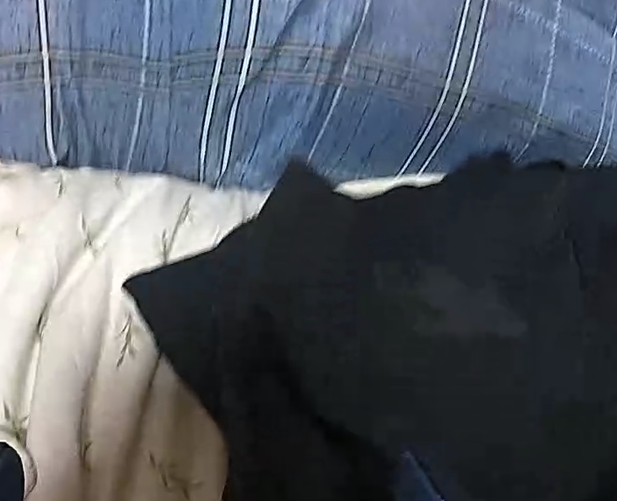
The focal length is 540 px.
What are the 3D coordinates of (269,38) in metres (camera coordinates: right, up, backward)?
(-0.017, 0.117, -0.282)

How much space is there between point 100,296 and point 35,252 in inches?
1.63

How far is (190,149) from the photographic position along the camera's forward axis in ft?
1.044

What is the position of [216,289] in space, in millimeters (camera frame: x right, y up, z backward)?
(-38, -16, -221)

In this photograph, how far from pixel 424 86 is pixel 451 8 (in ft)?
0.178

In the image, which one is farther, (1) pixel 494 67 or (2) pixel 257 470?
(1) pixel 494 67

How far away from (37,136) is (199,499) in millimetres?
217

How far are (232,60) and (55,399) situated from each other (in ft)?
0.647

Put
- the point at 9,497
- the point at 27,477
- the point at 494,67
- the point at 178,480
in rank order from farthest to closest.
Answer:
the point at 494,67 → the point at 178,480 → the point at 27,477 → the point at 9,497

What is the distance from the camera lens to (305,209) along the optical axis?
265 mm

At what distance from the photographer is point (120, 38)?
256 millimetres

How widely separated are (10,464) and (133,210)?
20.9 centimetres

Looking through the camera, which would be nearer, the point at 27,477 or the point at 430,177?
the point at 27,477

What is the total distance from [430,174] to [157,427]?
259mm

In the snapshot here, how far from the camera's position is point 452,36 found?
12.44 inches

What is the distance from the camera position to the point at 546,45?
342mm

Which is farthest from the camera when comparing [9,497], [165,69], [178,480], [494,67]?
[494,67]

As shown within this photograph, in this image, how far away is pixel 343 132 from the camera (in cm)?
33.4

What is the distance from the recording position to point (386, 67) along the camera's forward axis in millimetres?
313

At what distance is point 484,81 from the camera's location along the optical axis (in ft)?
1.114

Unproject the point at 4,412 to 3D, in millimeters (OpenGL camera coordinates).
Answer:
(-118, -63, -181)

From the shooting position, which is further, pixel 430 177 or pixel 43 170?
pixel 430 177

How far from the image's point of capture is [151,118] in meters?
0.295
